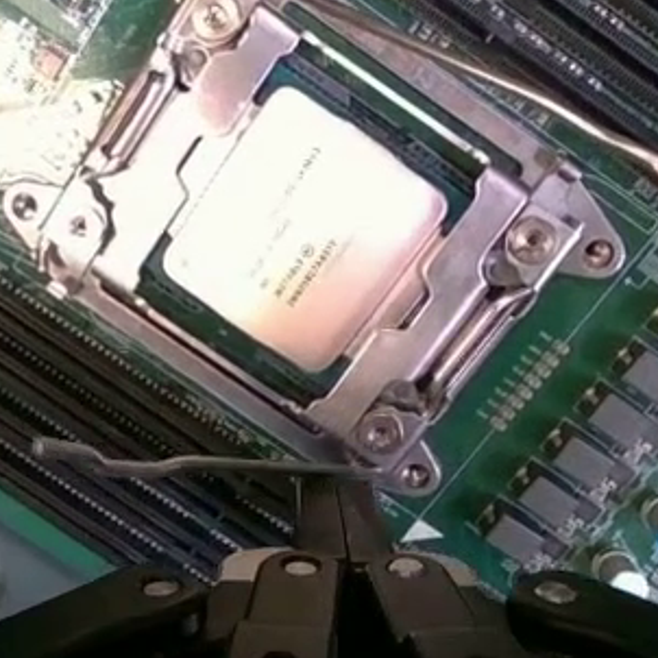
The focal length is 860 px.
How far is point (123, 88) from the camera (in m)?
0.160
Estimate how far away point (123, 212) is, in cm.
15.8
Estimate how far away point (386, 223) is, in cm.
15.3
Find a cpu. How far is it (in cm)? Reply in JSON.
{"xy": [299, 236], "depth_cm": 15.4}
